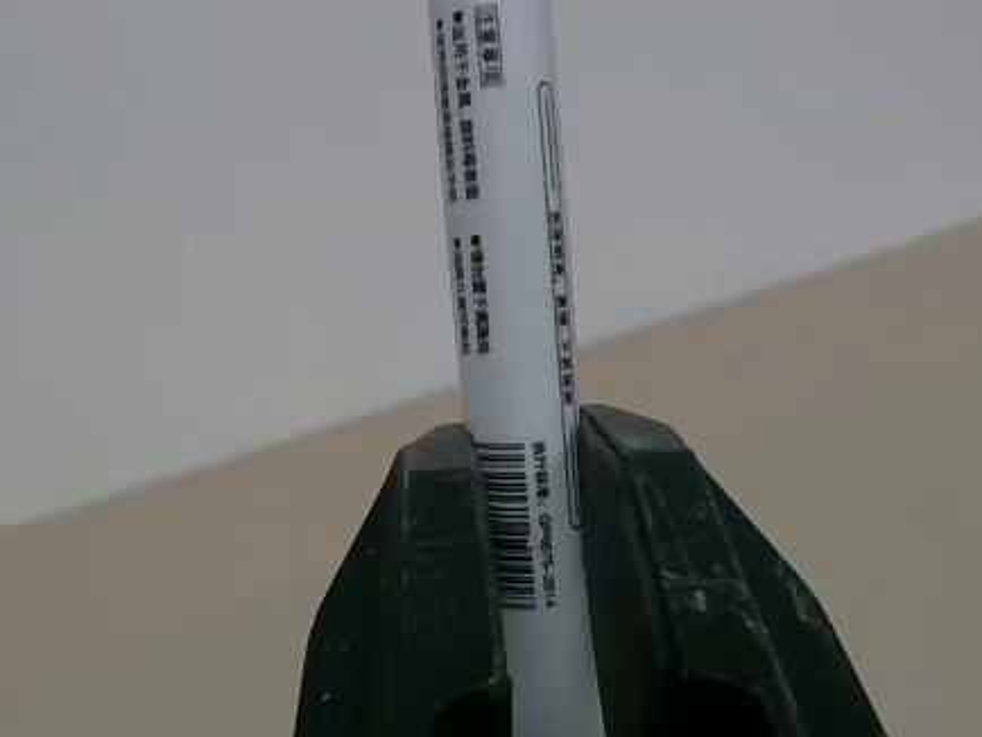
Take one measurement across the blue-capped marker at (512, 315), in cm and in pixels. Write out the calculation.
Physical size ≈ 1.2 cm
Edges: (455, 320), (570, 311)
Apparent size = √((570 - 455)² + (320 - 311)²) = 115 px
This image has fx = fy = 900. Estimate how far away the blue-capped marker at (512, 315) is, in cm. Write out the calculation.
Distance from the camera = focal length · physical size / apparent size = 900 · 1.2 / 115 = 9.4 cm
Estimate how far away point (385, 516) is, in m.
0.075
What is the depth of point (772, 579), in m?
0.066
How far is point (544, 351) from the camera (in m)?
0.091
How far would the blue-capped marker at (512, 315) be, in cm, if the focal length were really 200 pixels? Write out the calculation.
Distance from the camera = focal length · physical size / apparent size = 200 · 1.2 / 115 = 2.1 cm
